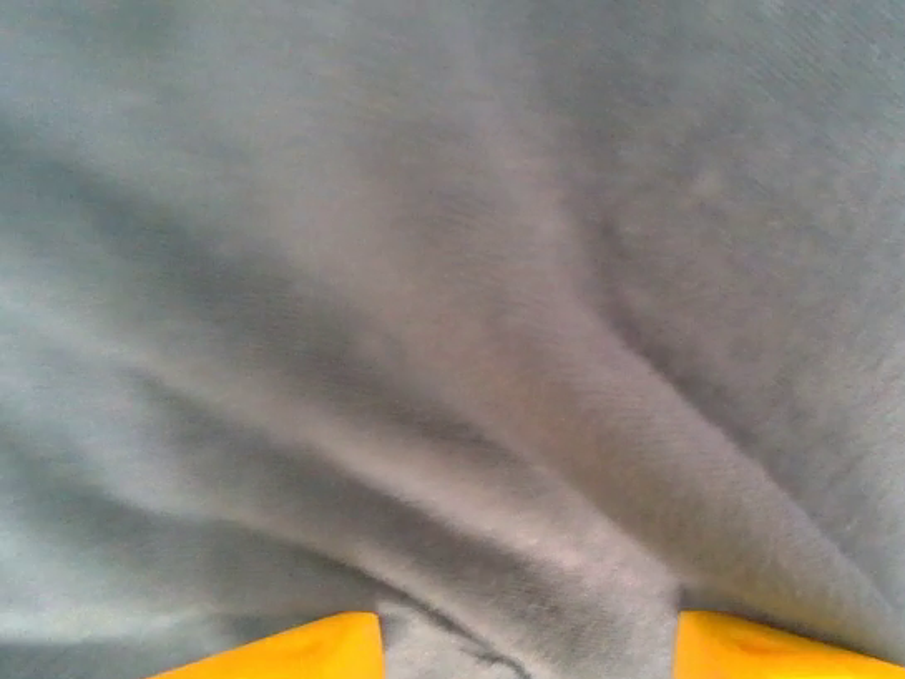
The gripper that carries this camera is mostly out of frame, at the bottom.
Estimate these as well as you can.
| end effector centering move for the t-shirt near (532, 332) | 0.001m to the right; 0.044m up. |
| fingers to the t-shirt near (532, 332) forward along the approach axis | 0.008m. |
